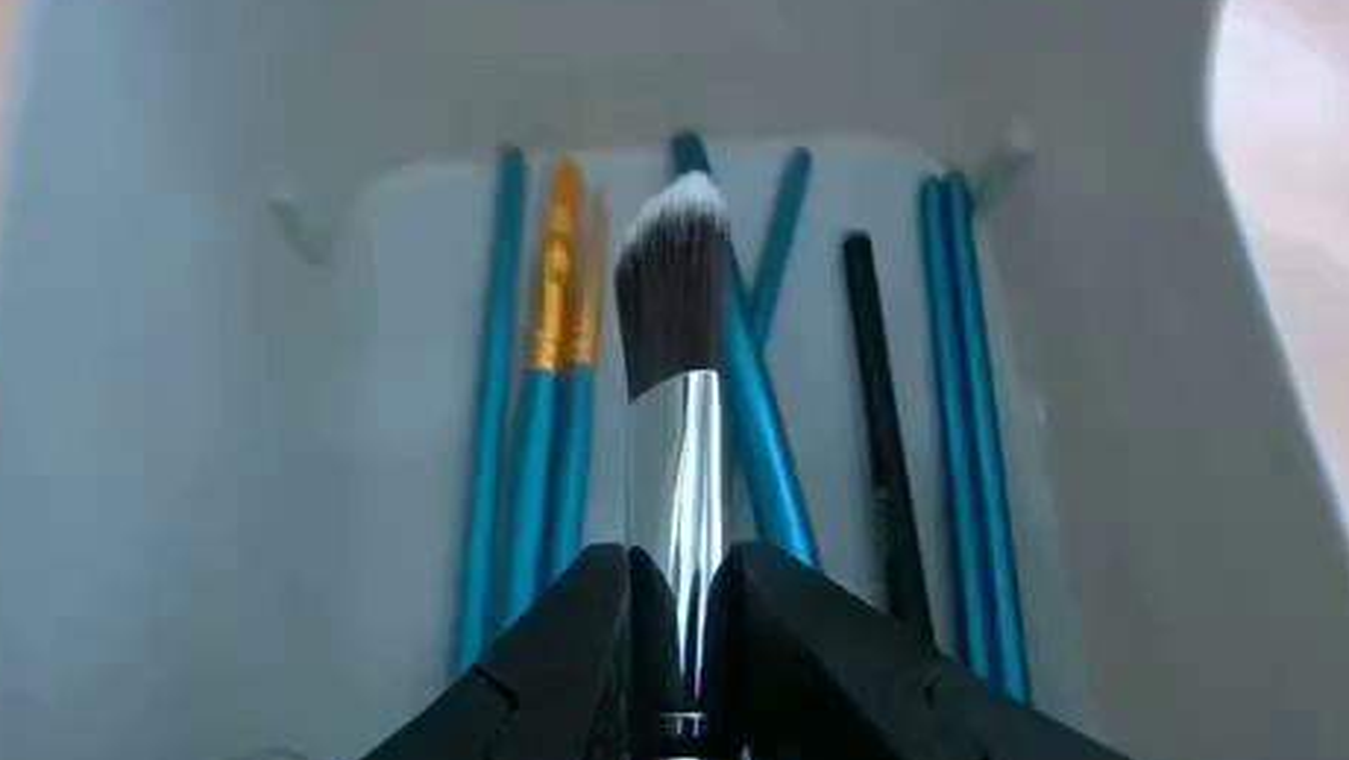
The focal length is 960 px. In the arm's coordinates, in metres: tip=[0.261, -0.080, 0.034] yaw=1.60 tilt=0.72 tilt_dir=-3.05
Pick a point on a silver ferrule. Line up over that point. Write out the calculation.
Silver ferrule: at (675, 426)
Going straight down, the gripper lands at: (696, 605)
Gap right in the image ≈ -0.003 m
Gap up in the image ≈ 0.016 m
Image right, in the arm's axes = (cos(yaw), sin(yaw)) = (cos(1.60), sin(1.60)) = (-0.029, 1.000)
Image up, in the arm's axes = (-sin(yaw), cos(yaw)) = (-1.000, -0.029)
Move = gap right × image right + gap up × image up = -0.003 × (-0.029, 1.000) + 0.016 × (-1.000, -0.029) = (-0.016, -0.003) m
New position = tip + move = (0.261, -0.080) + (-0.016, -0.003) = (0.245, -0.083) m
Distance to move = √((-0.016)² + (-0.003)²) = 0.016 m
Lined up before the move (within 0.02 m)? 0.016 < 0.02, so yes
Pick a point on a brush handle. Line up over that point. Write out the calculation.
Brush handle: at (511, 171)
Going straight down, the gripper lands at: (696, 605)
Gap right in the image ≈ -0.031 m
Gap up in the image ≈ 0.092 m
Image right, in the arm's axes = (cos(yaw), sin(yaw)) = (cos(1.60), sin(1.60)) = (-0.029, 1.000)
Image up, in the arm's axes = (-sin(yaw), cos(yaw)) = (-1.000, -0.029)
Move = gap right × image right + gap up × image up = -0.031 × (-0.029, 1.000) + 0.092 × (-1.000, -0.029) = (-0.091, -0.034) m
New position = tip + move = (0.261, -0.080) + (-0.091, -0.034) = (0.170, -0.114) m
Distance to move = √((-0.091)² + (-0.034)²) = 0.097 m
Lined up before the move (within 0.02 m)? 0.097 ≥ 0.02, so no
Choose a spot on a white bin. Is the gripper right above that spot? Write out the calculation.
White bin: at (291, 63)
Going straight down, the gripper lands at: (696, 605)
Gap right in the image ≈ -0.061 m
Gap up in the image ≈ 0.090 m
Image right, in the arm's axes = (cos(yaw), sin(yaw)) = (cos(1.60), sin(1.60)) = (-0.029, 1.000)
Image up, in the arm's axes = (-sin(yaw), cos(yaw)) = (-1.000, -0.029)
Move = gap right × image right + gap up × image up = -0.061 × (-0.029, 1.000) + 0.090 × (-1.000, -0.029) = (-0.088, -0.064) m
New position = tip + move = (0.261, -0.080) + (-0.088, -0.064) = (0.173, -0.144) m
Distance to move = √((-0.088)² + (-0.064)²) = 0.109 m
Lined up (within 0.02 m)? 0.109 ≥ 0.02, so no
